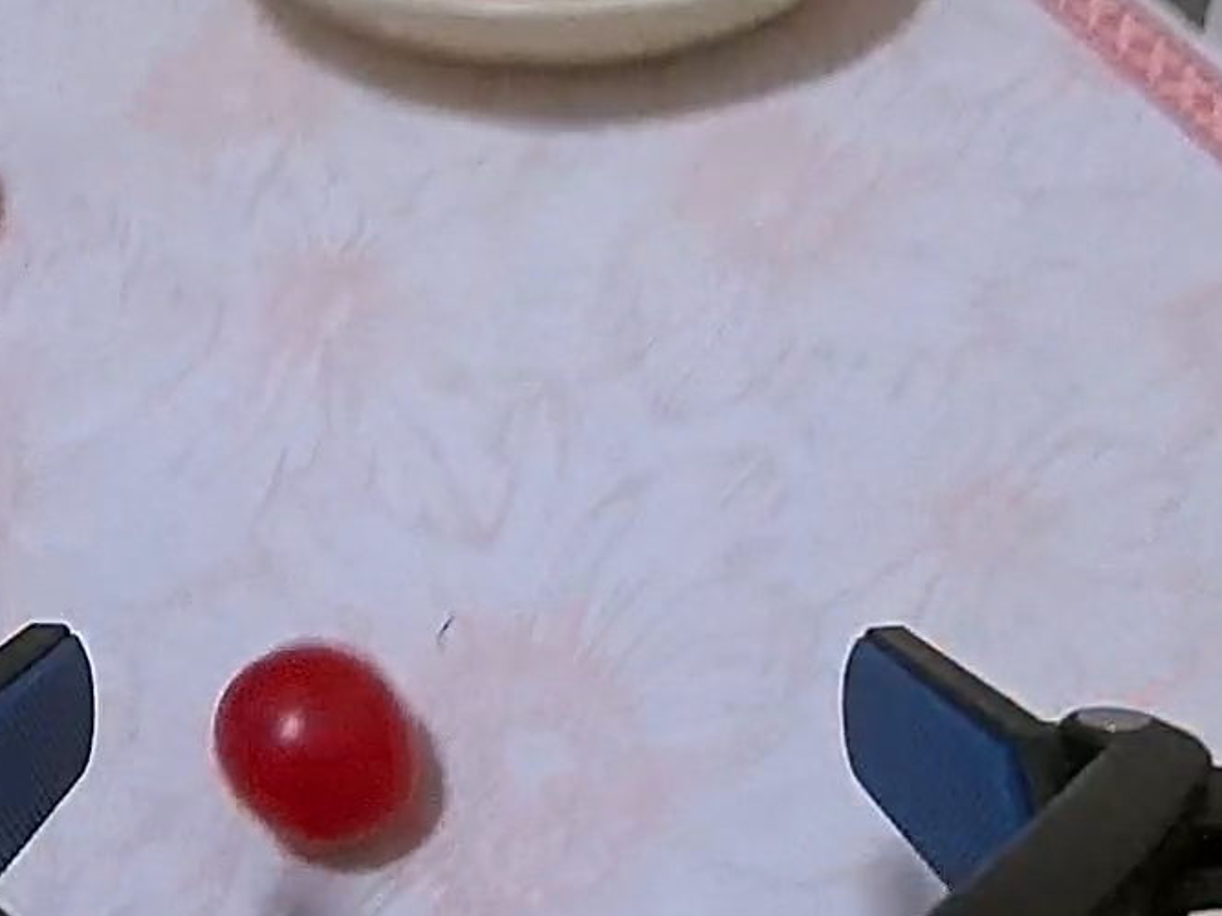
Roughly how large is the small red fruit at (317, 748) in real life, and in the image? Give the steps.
True size ≈ 3.2 cm
Edges: (271, 655), (363, 839)
Apparent size = √((363 − 271)² + (839 − 655)²) = 206 px
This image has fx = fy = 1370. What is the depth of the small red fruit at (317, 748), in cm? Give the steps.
Distance = focal length × true size / apparent size = 1370 × 3.2 / 206 = 21.3 cm
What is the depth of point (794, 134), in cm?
31.2
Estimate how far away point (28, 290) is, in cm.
30.0
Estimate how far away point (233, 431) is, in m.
0.27
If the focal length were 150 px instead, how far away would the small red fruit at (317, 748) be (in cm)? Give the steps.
Distance = focal length × true size / apparent size = 150 × 3.2 / 206 = 2.3 cm
